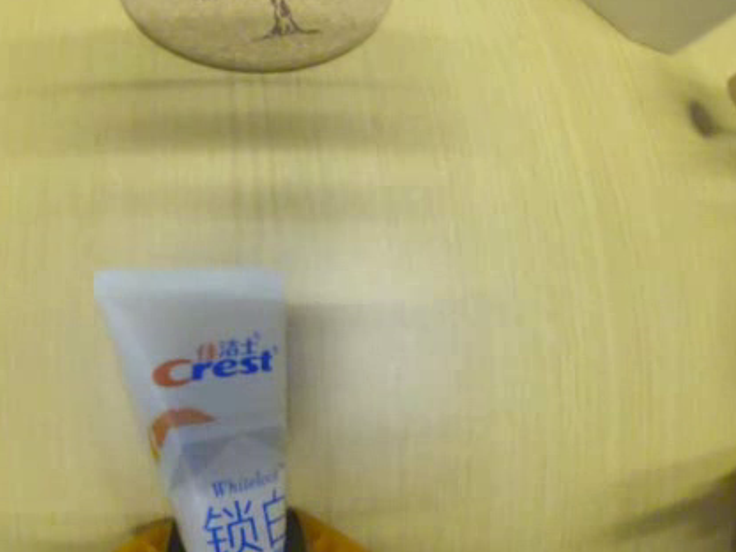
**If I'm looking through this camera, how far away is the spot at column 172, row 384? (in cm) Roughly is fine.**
~9 cm.

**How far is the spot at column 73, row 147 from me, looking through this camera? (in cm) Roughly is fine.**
~15 cm.

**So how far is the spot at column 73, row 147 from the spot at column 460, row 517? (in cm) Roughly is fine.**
~17 cm.

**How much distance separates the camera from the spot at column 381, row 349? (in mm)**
~159 mm.

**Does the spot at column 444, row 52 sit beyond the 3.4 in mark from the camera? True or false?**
True.

